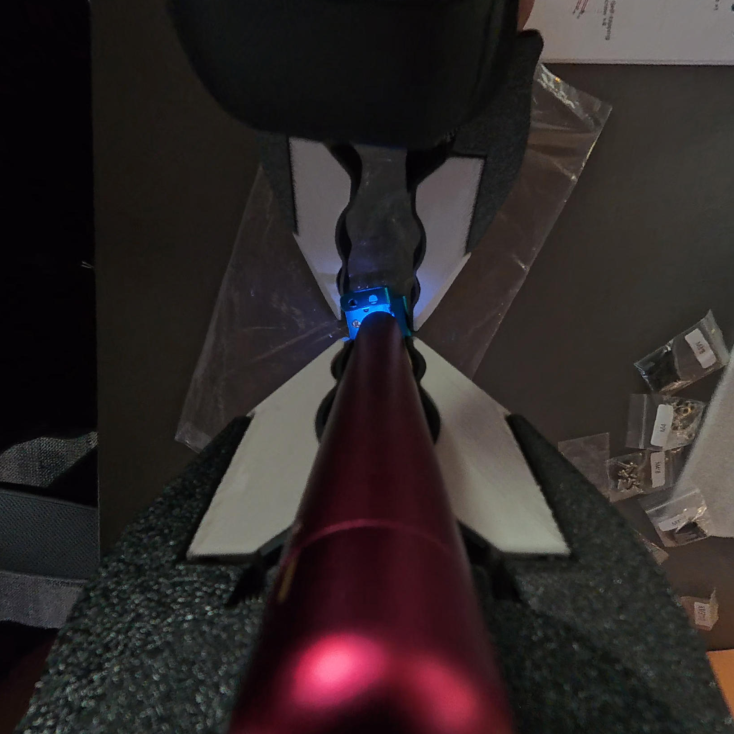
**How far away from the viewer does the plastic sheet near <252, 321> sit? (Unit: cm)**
23.9 cm

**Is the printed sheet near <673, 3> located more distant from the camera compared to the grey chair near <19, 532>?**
nope

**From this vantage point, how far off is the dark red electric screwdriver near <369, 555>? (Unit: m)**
0.046 m

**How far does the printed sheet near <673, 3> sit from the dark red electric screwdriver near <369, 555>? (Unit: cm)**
31.8 cm

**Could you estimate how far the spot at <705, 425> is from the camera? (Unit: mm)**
259 mm

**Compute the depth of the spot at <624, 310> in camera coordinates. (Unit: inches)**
9.5 in

